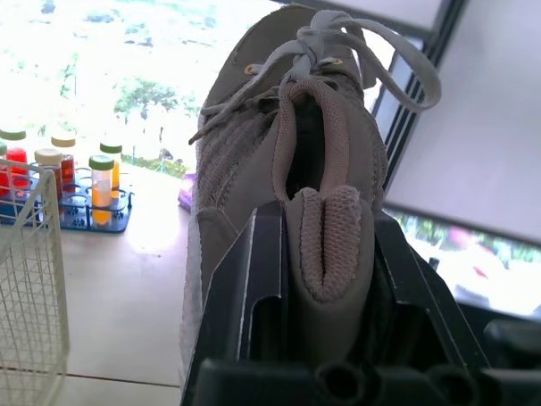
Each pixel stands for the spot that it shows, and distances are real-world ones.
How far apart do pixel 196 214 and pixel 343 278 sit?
0.07 metres

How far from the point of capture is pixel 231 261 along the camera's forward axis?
6.5cm

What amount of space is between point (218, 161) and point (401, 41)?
0.269 ft

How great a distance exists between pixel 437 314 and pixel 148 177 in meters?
0.76

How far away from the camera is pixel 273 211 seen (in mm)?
74

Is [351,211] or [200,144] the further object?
[200,144]

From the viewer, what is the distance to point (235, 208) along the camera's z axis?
0.11 metres

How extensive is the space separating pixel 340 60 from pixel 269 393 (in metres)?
0.12

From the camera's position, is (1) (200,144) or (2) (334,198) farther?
(1) (200,144)

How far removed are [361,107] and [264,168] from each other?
0.131 ft

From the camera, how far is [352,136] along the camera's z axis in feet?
0.31

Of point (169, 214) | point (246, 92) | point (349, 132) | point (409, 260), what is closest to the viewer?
point (409, 260)

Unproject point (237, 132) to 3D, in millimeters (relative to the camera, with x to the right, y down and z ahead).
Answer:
(-13, -27, 133)

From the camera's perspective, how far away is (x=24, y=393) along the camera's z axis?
0.34 metres

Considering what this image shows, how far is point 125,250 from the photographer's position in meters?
0.55

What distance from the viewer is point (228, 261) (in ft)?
0.21

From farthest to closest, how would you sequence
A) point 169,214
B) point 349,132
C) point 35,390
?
point 169,214 → point 35,390 → point 349,132

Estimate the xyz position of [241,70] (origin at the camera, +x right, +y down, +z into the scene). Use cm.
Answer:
(-1.3, -6.1, 16.0)

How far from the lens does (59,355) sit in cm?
37.6

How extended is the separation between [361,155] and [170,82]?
84.9 centimetres

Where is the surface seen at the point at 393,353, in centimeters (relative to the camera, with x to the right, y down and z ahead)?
(2.2, 2.7, 6.2)

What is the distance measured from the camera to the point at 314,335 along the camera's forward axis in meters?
0.07
